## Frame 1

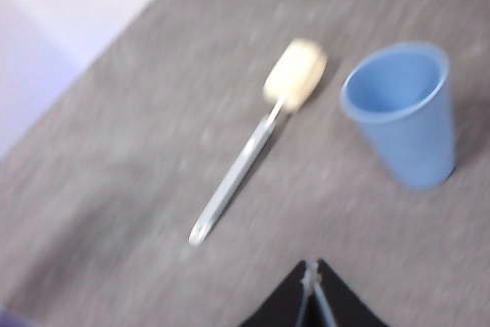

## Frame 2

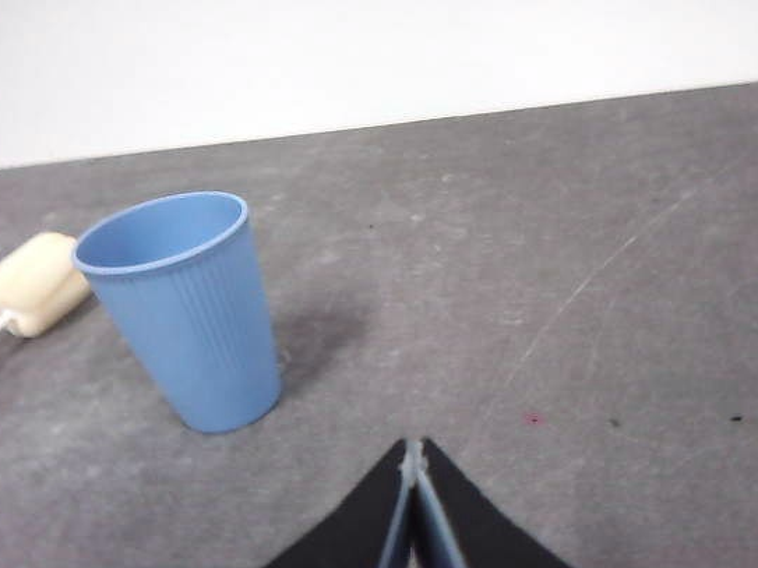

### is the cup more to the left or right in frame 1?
Right.

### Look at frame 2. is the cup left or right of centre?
Left.

